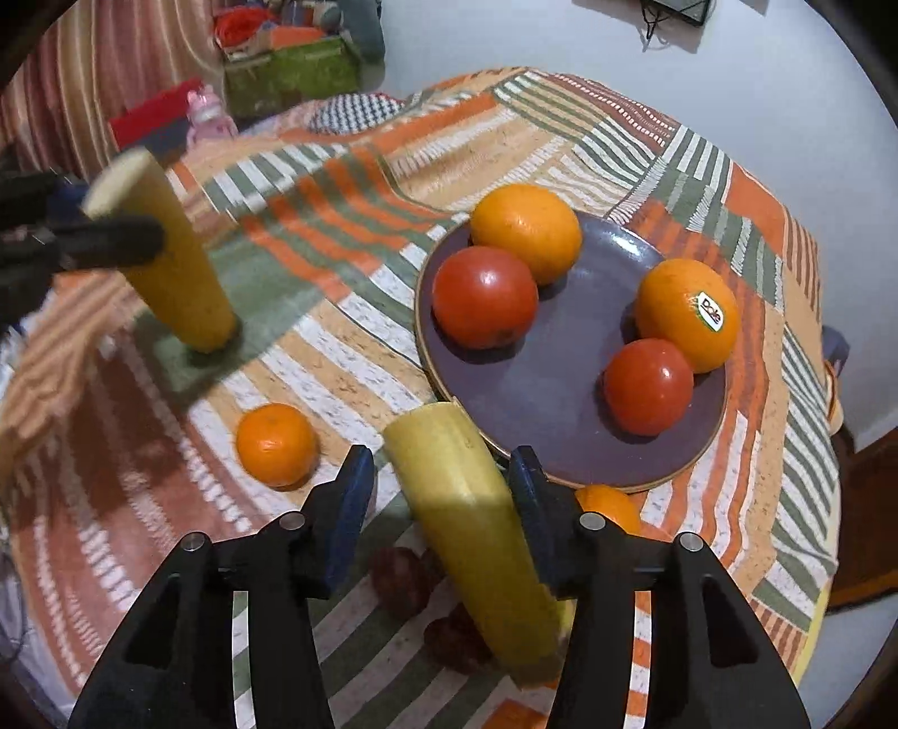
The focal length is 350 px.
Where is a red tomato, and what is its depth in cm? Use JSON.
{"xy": [484, 289], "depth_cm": 14.3}
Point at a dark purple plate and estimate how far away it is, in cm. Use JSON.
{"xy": [528, 393], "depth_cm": 16.5}
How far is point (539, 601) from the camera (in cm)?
8.5
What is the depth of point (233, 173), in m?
0.23
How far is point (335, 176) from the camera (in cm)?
21.7
